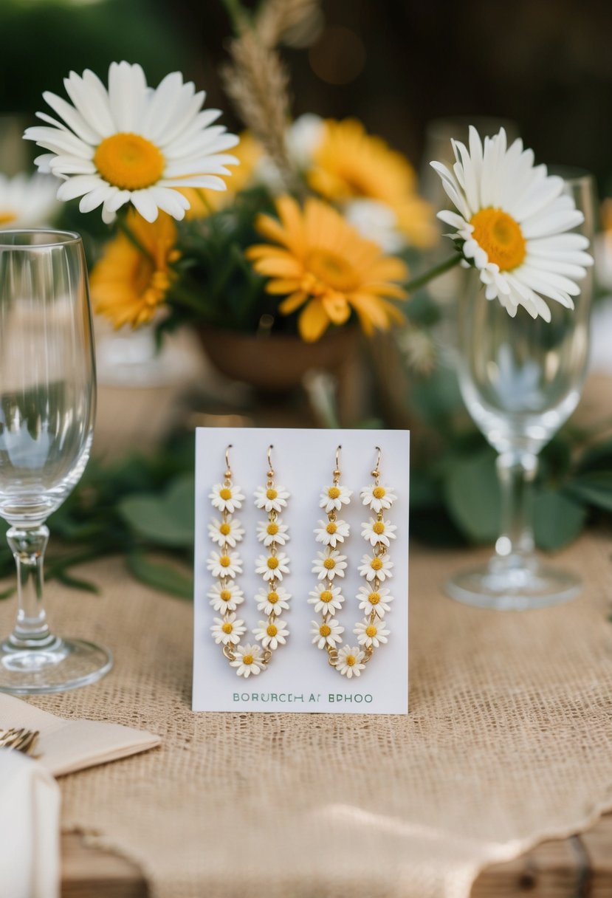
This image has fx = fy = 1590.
Question: Could you tell me whether the pair of dangle earrings near <367, 569> would fit into a gap 5 cm wide?
Answer: yep

Question: the white earring display card, width
Answer: roughly 8.4 cm

Question: Length of the glass base near <513, 585>?
Answer: roughly 6.5 cm

Question: Tell me which is bigger: the yellow gerbera flower near <325, 269> or the champagne flute near <521, 419>.
Answer: the champagne flute

Question: For the white earring display card and the champagne flute near <521, 419>, which is farther from the camera?
Answer: the champagne flute

Question: Depth-wise, which is further back, the yellow gerbera flower near <325, 269> or the pair of dangle earrings near <367, 569>?
Answer: the yellow gerbera flower

Question: I'm curious how long the pair of dangle earrings near <367, 569> is.
Answer: roughly 9.2 cm

